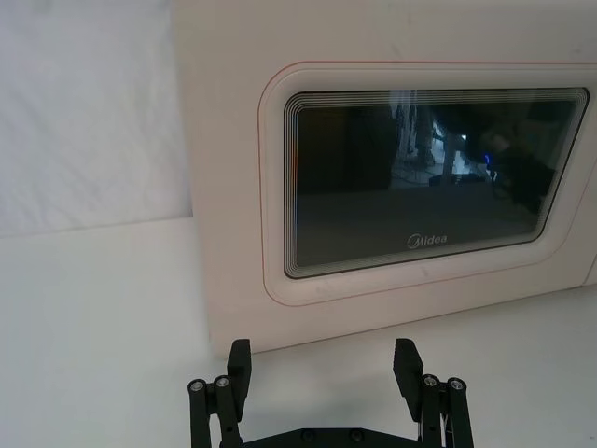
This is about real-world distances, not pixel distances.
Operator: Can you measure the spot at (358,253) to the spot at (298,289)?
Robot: 0.050 m or so.
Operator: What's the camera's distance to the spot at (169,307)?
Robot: Approximately 0.361 m.
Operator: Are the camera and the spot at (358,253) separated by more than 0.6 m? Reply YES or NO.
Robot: NO
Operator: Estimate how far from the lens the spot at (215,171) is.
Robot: I'd say 0.204 m.
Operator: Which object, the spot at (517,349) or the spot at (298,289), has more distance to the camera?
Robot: My answer is the spot at (517,349).
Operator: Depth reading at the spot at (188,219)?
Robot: About 0.513 m.
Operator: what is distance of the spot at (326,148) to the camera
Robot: Looks like 0.221 m.
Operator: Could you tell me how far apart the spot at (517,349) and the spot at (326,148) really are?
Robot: 0.235 m
